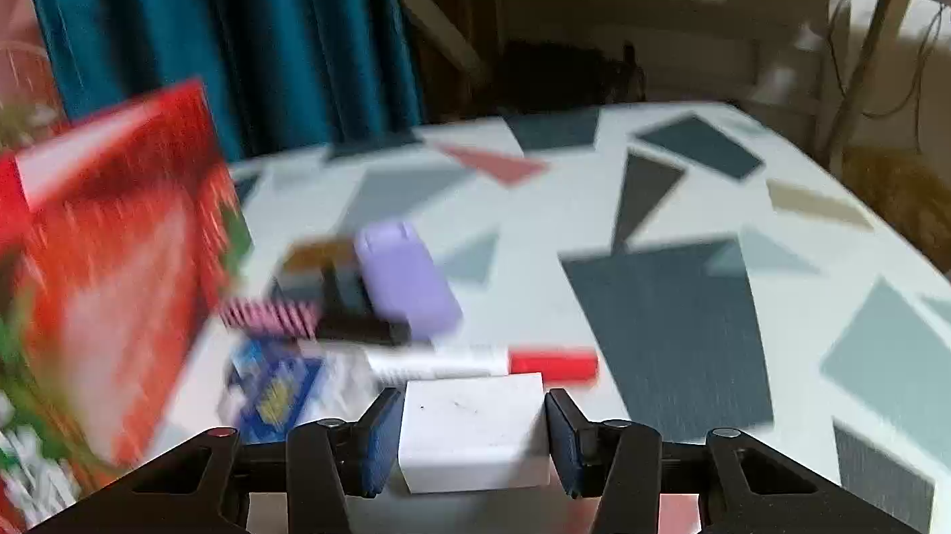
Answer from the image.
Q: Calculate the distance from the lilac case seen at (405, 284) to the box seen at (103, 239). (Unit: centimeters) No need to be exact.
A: Approximately 16 cm.
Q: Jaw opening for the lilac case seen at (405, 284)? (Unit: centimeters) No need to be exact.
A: It measures about 4 cm.
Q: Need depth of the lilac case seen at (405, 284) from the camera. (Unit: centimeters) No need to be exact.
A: That's 26 cm.
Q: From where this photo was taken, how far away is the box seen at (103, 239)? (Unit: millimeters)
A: 187 mm from the camera.
